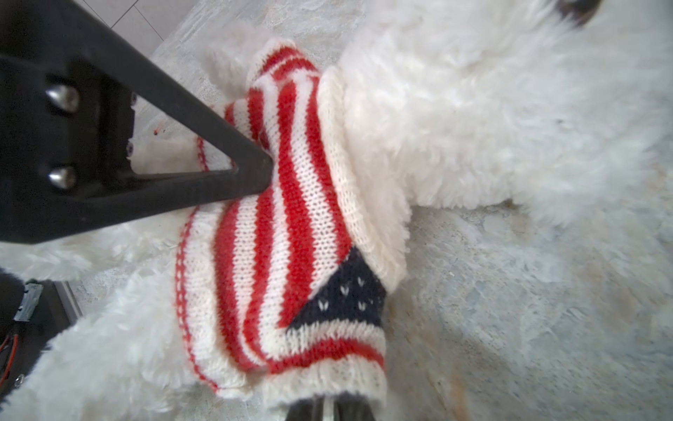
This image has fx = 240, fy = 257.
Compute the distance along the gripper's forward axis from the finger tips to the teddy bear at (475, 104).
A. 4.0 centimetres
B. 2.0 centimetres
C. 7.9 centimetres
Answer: A
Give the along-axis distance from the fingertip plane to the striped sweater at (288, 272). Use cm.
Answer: 0.7 centimetres.
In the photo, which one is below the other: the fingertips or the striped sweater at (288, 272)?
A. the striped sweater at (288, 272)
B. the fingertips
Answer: B
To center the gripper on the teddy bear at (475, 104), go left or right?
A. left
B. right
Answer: B
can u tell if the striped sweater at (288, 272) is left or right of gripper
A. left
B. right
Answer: A
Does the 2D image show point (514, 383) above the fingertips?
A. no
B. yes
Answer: A
